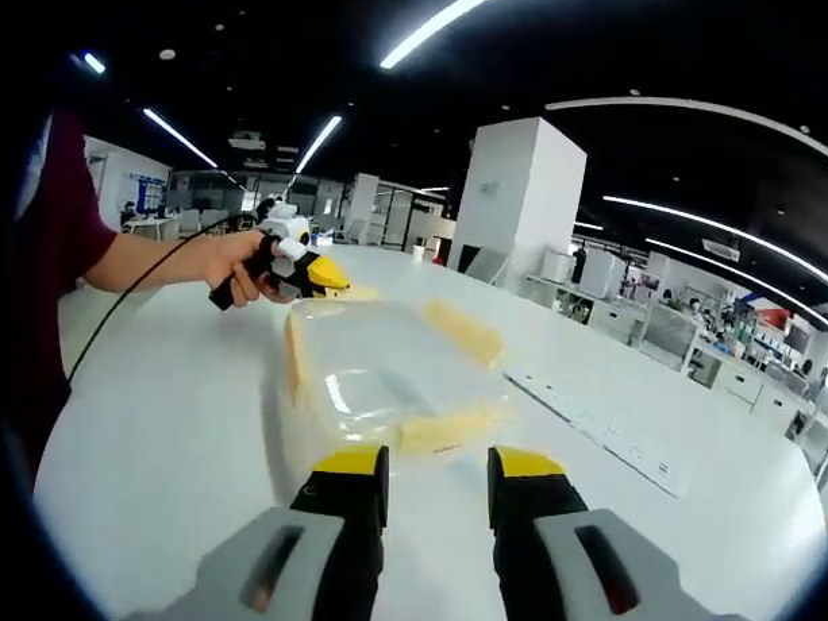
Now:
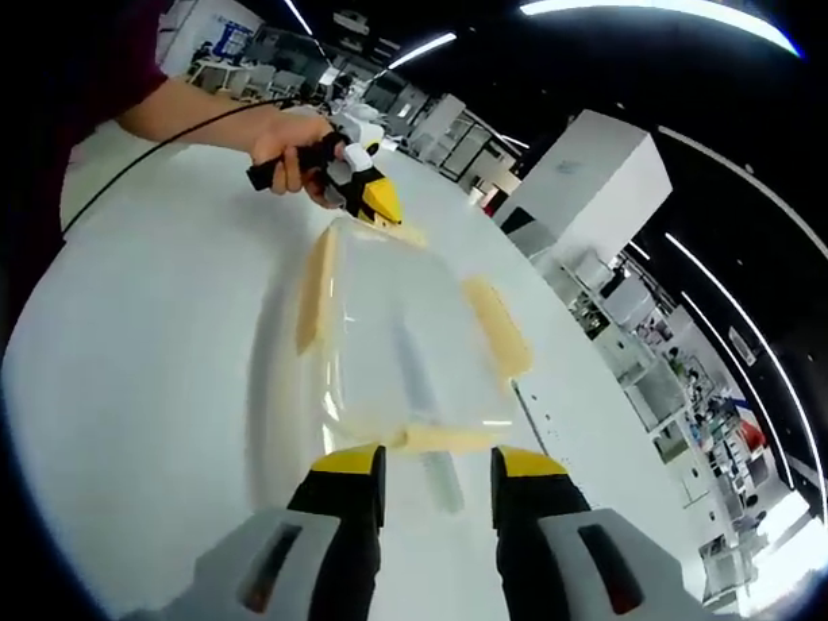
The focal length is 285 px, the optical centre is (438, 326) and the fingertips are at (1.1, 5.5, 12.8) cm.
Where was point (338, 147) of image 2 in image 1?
[273, 247]
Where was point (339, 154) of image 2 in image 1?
[277, 252]
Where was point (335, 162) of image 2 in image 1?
[276, 260]
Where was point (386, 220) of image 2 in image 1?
[336, 289]
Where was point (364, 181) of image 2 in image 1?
[305, 266]
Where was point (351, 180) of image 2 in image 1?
[295, 269]
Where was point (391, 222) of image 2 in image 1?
[340, 289]
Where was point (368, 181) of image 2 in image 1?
[308, 264]
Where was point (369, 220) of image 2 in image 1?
[322, 295]
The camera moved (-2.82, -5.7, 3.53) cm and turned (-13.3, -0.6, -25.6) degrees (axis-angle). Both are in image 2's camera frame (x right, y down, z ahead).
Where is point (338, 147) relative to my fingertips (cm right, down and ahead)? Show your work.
Same point in image 1: (273, 247)
Lens distortion: too large to triangulate
Depth by eye ≈ 22.3 cm
Right of the camera ≈ -9.7 cm
Down from the camera ≈ -17.3 cm
From the fingertips = (right, down, depth) - fingertips = (-9.7, -17.3, 22.3) - (1.1, 5.5, 12.8) = (-10.8, -22.8, 9.5) cm
Between the fingers? no
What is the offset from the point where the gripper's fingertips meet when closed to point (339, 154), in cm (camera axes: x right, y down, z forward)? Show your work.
Same point in image 1: (277, 252)
Lens distortion: too large to triangulate
Depth by eye ≈ 22.4 cm
Right of the camera ≈ -9.4 cm
Down from the camera ≈ -16.5 cm
From the fingertips = (right, down, depth) - fingertips = (-9.4, -16.5, 22.4) - (1.1, 5.5, 12.8) = (-10.5, -22.0, 9.6) cm
Between the fingers? no
